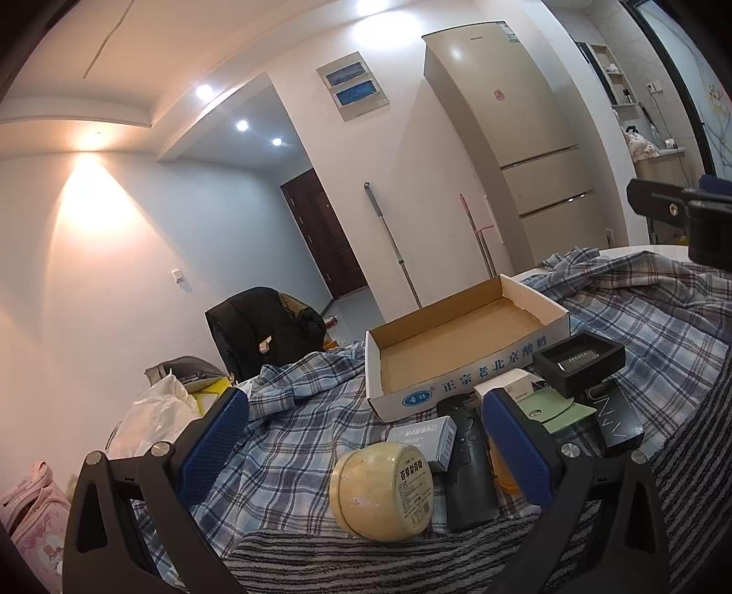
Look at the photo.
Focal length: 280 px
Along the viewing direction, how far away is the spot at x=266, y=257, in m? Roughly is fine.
Maybe 3.20m.
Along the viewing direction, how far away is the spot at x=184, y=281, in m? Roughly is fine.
Maybe 1.85m.
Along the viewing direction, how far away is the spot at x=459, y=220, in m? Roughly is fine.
Maybe 1.64m.
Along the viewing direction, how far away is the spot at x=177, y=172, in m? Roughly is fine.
Maybe 2.02m.
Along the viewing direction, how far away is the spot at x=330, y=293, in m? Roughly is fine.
Maybe 4.69m.
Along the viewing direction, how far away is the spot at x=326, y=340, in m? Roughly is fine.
Maybe 2.44m.
